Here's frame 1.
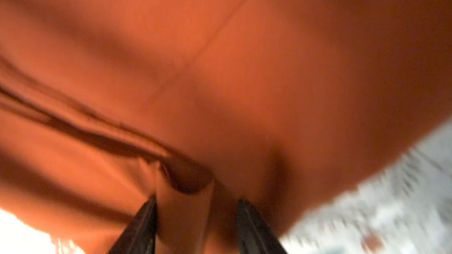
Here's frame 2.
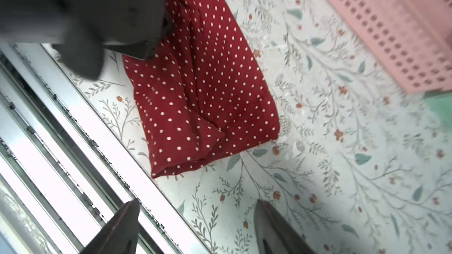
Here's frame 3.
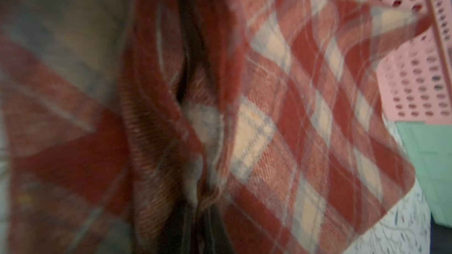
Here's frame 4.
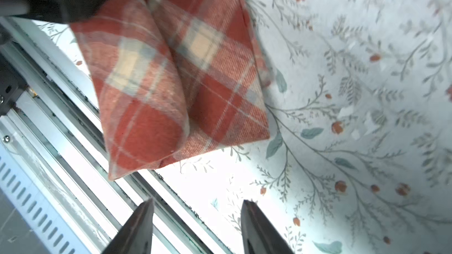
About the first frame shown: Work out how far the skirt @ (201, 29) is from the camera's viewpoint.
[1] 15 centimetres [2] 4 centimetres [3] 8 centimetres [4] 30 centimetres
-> 3
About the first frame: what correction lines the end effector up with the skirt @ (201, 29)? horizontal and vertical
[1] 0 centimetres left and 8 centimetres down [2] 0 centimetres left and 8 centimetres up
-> 2
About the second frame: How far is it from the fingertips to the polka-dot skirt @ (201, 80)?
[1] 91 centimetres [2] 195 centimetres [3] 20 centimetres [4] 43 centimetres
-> 3
